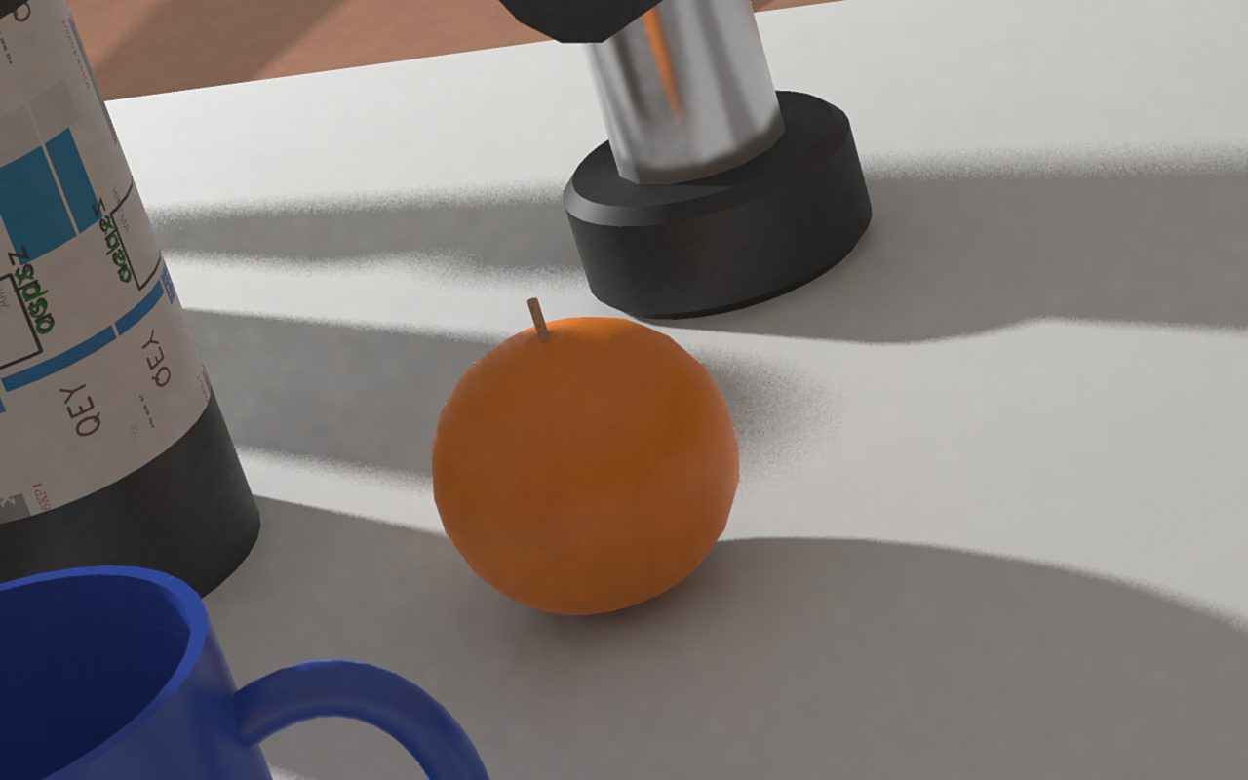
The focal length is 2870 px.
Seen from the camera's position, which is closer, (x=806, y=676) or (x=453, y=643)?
(x=806, y=676)

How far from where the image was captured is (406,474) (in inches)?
29.71

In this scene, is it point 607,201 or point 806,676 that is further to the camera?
point 607,201

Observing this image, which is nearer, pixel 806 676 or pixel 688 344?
pixel 806 676

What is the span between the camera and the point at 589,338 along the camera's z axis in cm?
63.8

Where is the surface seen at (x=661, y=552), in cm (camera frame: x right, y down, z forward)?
(0.8, 3.6, 63.0)

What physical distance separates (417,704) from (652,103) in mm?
320

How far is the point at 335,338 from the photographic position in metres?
0.853

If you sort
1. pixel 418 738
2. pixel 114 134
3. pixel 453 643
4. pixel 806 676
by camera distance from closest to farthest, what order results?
pixel 418 738
pixel 806 676
pixel 453 643
pixel 114 134

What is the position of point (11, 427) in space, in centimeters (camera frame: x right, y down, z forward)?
(-14.7, 0.9, 68.7)

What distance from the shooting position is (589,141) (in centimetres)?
94.5

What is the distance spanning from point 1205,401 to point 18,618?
28.8cm

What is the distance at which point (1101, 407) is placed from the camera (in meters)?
0.681

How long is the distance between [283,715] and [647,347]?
17.4 centimetres

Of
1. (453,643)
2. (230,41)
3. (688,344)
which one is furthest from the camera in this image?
(230,41)

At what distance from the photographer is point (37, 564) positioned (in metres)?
0.702

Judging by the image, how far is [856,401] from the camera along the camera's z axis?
0.719 metres

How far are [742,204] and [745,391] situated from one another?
59 mm

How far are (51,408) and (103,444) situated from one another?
1.7cm

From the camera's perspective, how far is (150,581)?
0.509 metres

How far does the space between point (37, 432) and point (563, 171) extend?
279mm

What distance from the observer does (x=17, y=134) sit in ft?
2.194

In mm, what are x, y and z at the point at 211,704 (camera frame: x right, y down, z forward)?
(-69, 53, 480)
